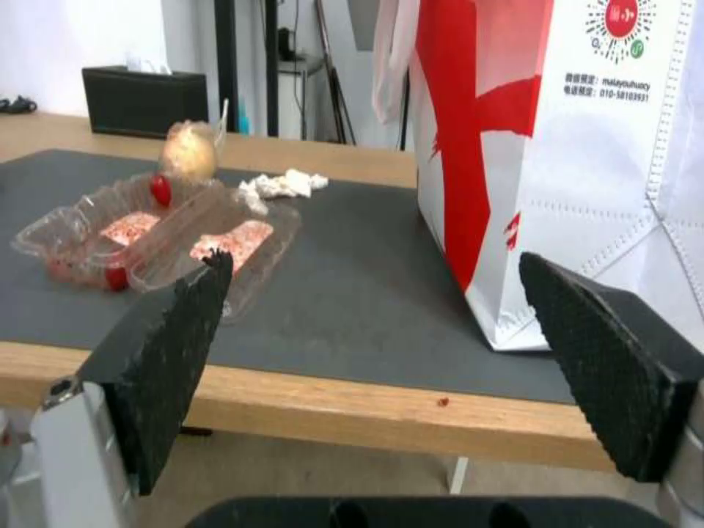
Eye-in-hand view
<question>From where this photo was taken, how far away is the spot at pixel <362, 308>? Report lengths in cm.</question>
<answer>33.8 centimeters.</answer>
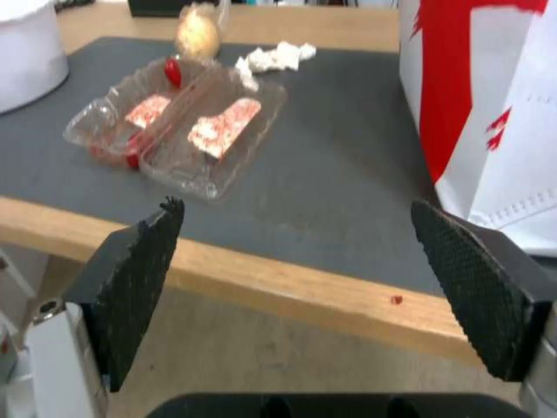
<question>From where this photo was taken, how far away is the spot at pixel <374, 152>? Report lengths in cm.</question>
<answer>32.4 centimeters.</answer>
